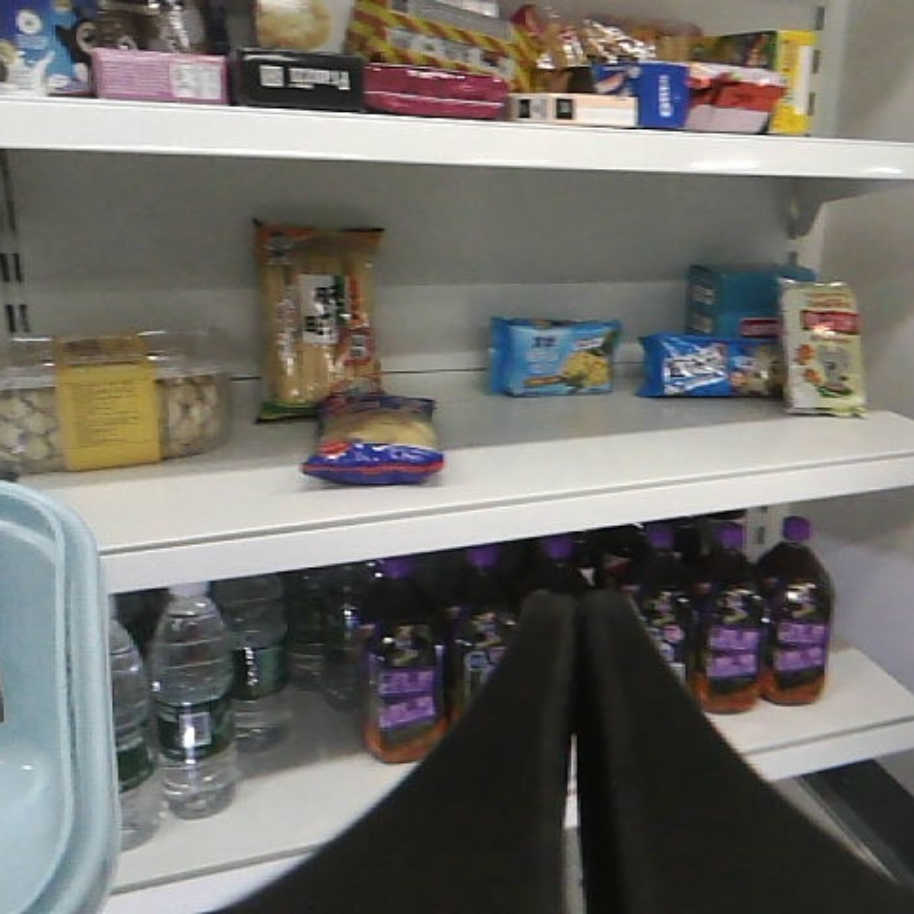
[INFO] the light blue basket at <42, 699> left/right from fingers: 195 millimeters to the left
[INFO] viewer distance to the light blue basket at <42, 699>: 351 millimeters
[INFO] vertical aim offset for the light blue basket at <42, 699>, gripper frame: 149 millimeters down
